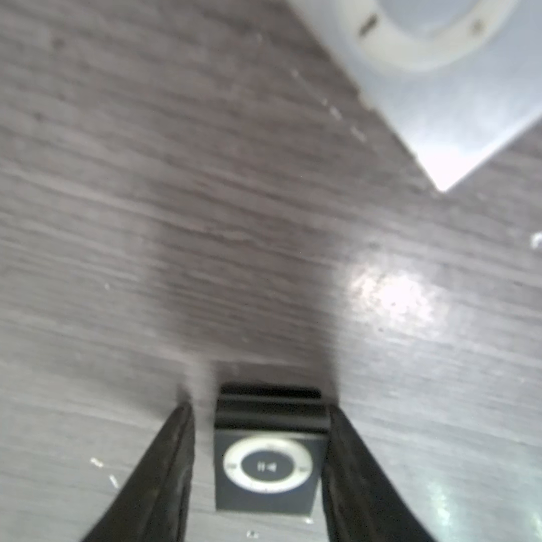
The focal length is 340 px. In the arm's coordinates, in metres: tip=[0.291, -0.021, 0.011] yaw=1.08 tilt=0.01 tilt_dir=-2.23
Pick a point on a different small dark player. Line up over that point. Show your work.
Different small dark player: pixel (267, 470)
Spot straight below the gripper: (250, 429)
Error right in the image ≈ 0.004 m
Error up in the image ≈ 0.000 m
Image right, in the arm's axes = (cos(yaw), sin(yaw)) = (cos(1.08), sin(1.08)) = (0.471, 0.882)
Image up, in the arm's axes = (-sin(yaw), cos(yaw)) = (-0.882, 0.471)
Move = error right × image right + error up × image up = 0.004 × (0.471, 0.882) + 0.000 × (-0.882, 0.471) = (0.002, 0.004) m
Target = tip + move = (0.291, -0.021) + (0.002, 0.004) = (0.293, -0.017) m
Length of the move = √(0.002² + 0.004²) = 0.004 m
Lined up before moving (within 0.02 m)? 0.004 < 0.02, so yes
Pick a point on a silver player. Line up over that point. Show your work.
Silver player: pixel (463, 63)
Spot straight below the gripper: (250, 429)
Error right in the image ≈ 0.029 m
Error up in the image ≈ 0.087 m
Image right, in the arm's axes = (cos(yaw), sin(yaw)) = (cos(1.08), sin(1.08)) = (0.471, 0.882)
Image up, in the arm's axes = (-sin(yaw), cos(yaw)) = (-0.882, 0.471)
Move = error right × image right + error up × image up = 0.029 × (0.471, 0.882) + 0.087 × (-0.882, 0.471) = (-0.063, 0.067) m
Target = tip + move = (0.291, -0.021) + (-0.063, 0.067) = (0.228, 0.046) m
Length of the move = √((-0.063)² + 0.067²) = 0.092 m
Lined up before moving (within 0.02 m)? 0.092 ≥ 0.02, so no
